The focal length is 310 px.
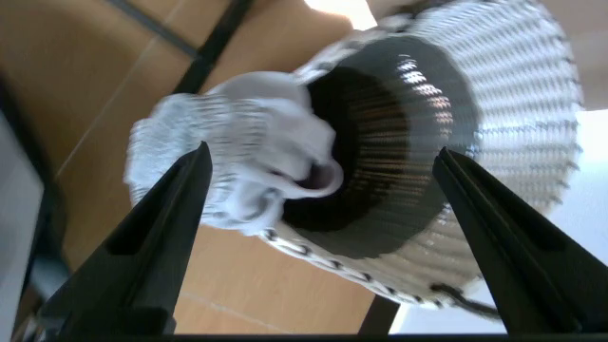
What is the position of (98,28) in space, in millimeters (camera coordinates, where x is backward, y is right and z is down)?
(-526, -353, -250)

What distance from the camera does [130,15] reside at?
53.9 centimetres

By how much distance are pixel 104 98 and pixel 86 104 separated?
3.1 cm

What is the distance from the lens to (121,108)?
0.567 m

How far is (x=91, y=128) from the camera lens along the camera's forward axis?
1.844 feet

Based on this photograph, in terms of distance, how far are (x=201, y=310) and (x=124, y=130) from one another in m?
0.408

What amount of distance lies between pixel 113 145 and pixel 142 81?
5.22 inches

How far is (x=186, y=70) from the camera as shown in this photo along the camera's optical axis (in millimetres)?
594

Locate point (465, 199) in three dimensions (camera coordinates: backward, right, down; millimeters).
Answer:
(-125, 66, 10)

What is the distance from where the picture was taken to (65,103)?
536 millimetres

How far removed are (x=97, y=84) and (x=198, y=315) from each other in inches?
19.95

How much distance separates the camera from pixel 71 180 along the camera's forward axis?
1.898 feet

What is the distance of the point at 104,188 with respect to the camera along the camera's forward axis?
23.09 inches

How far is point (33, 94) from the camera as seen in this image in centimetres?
52.7

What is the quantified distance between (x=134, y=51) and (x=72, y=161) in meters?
0.237

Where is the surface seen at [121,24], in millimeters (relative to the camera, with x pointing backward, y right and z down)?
(-536, -319, -263)

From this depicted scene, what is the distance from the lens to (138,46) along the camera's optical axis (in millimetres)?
555

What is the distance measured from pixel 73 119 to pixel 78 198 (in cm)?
14.9
